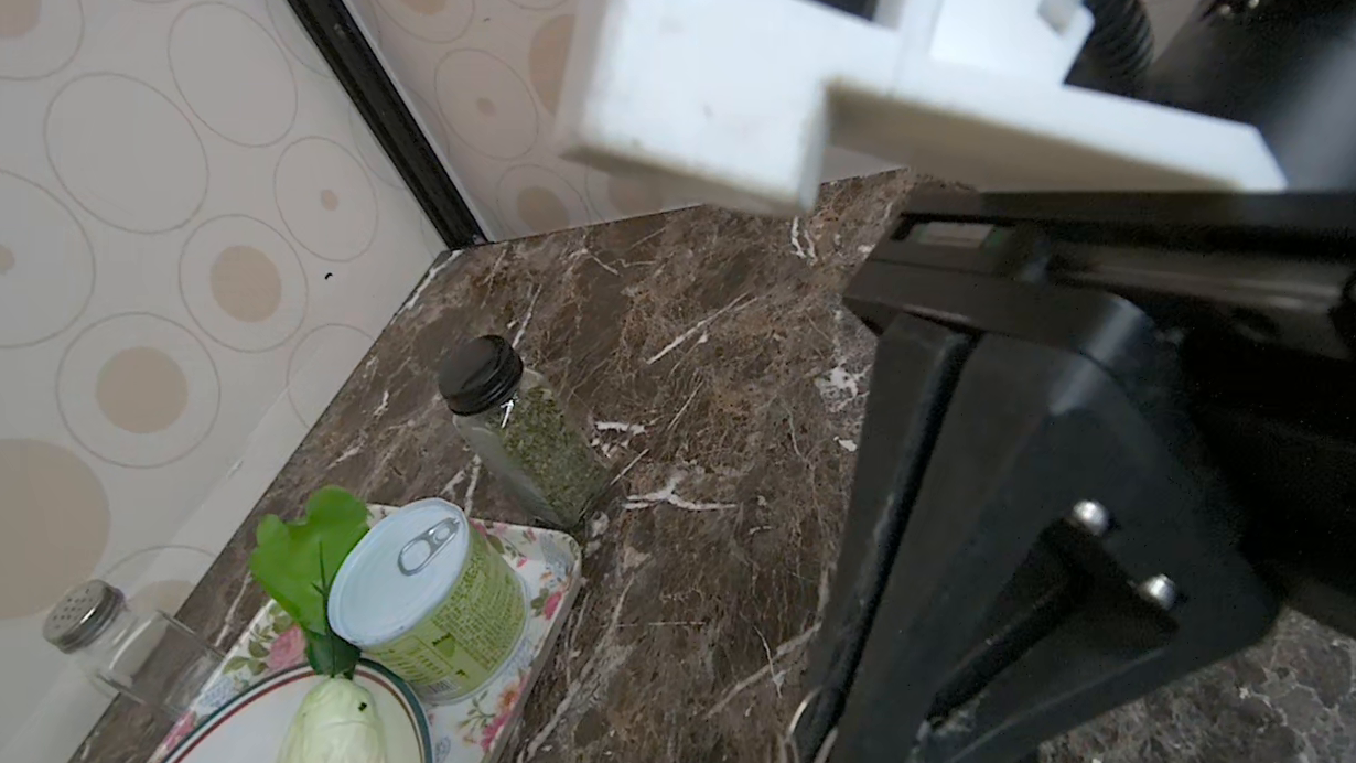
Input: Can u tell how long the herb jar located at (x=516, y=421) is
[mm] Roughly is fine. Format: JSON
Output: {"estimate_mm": 113}
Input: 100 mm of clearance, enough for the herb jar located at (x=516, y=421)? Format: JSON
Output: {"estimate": true}
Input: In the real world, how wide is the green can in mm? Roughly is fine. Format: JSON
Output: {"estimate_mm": 94}
